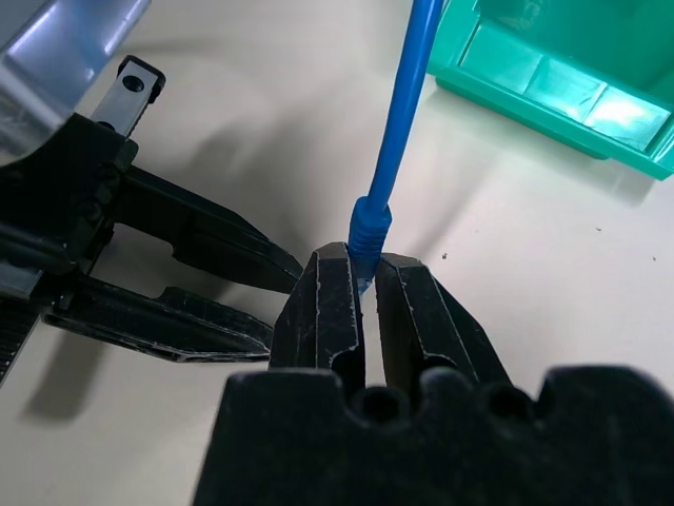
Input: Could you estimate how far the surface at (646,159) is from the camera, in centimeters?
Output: Maybe 16.7 cm.
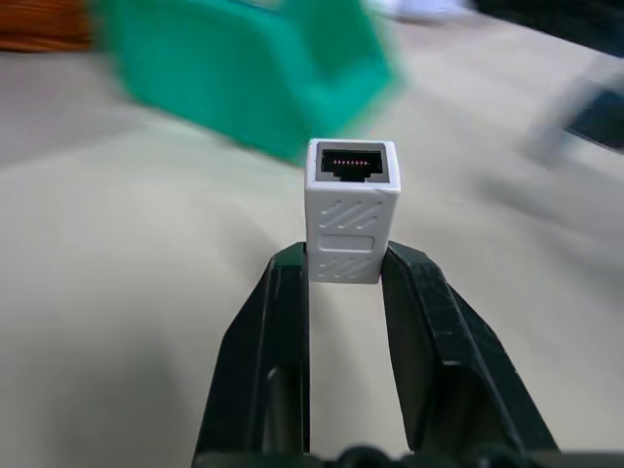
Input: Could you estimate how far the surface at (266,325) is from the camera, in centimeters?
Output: Maybe 6.7 cm.
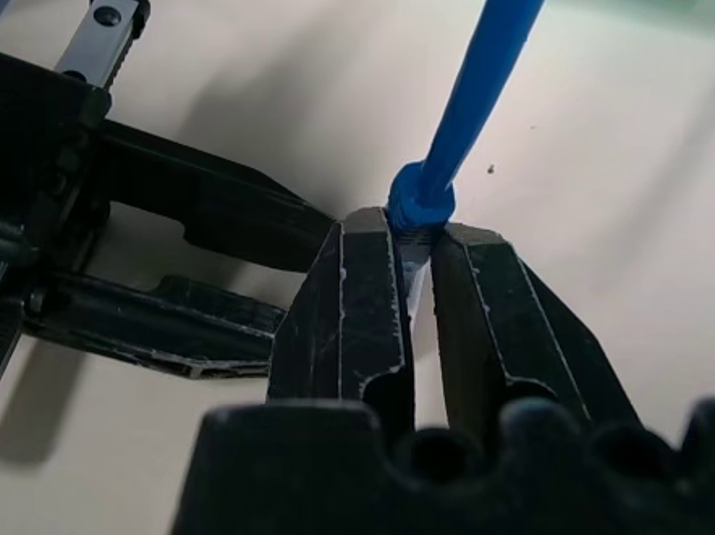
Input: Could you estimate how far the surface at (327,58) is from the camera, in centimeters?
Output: Maybe 20.0 cm.
